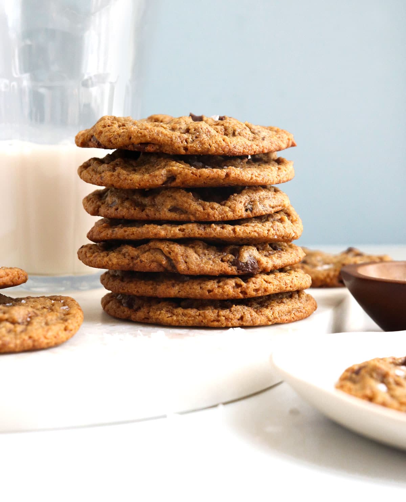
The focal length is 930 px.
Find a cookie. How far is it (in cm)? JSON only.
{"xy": [190, 258], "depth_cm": 35.1}
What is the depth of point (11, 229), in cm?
43.8
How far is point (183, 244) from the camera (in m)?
0.36
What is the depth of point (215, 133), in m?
0.35
